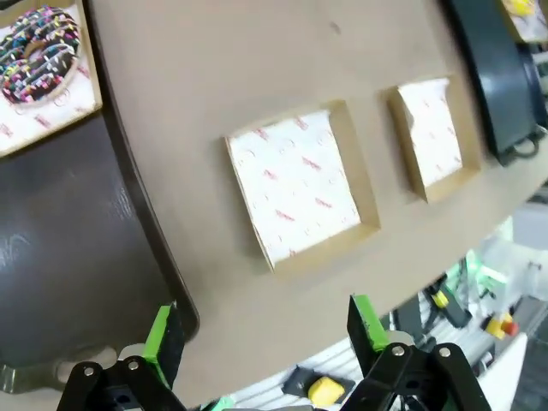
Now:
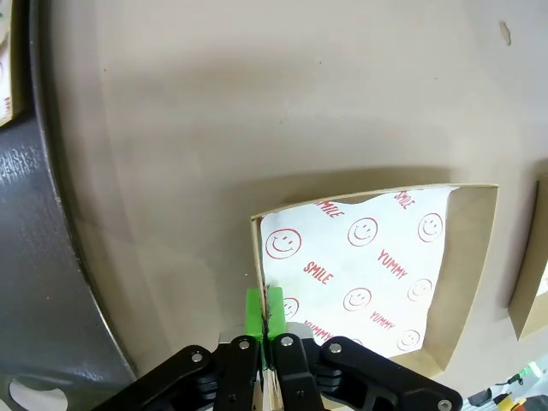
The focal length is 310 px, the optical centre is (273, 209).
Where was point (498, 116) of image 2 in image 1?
[344, 73]
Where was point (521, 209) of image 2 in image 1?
[383, 121]
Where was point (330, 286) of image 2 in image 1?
[281, 183]
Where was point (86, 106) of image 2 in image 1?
[128, 110]
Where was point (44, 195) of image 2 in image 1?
[104, 165]
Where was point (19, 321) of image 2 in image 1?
[74, 280]
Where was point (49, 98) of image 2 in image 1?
[104, 109]
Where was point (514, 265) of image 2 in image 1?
[397, 158]
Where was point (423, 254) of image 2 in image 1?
[325, 153]
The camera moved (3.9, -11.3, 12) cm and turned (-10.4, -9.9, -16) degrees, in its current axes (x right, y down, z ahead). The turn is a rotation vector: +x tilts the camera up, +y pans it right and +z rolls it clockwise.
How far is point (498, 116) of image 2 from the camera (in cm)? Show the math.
Same point in image 1: (344, 73)
Lens distortion: too large to triangulate
Depth by eye ≈ 14.7 cm
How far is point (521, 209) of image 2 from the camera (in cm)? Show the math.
Same point in image 1: (383, 121)
Lens distortion: too large to triangulate
Depth by eye ≈ 17.1 cm
